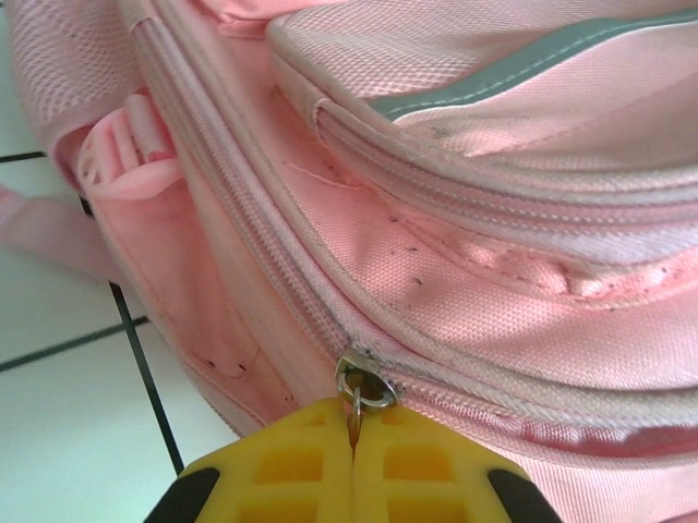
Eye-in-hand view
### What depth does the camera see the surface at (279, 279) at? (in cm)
Around 9.3 cm.

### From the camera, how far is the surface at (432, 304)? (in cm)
Around 9.3 cm.

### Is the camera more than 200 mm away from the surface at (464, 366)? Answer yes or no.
No.

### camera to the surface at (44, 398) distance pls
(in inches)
Around 7.0 in.

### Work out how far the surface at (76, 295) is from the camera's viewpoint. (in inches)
Around 7.8 in.

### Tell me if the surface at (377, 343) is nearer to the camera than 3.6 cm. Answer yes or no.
No.

